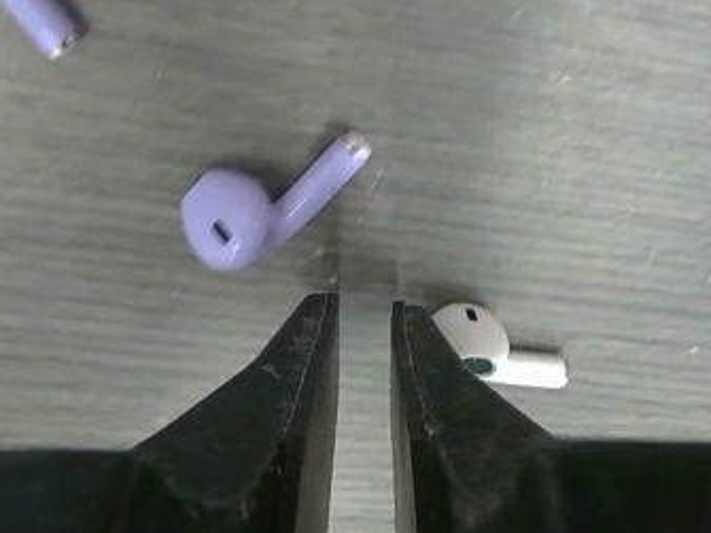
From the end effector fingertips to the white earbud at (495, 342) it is 1.1 in.
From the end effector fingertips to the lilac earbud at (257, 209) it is 1.1 in.
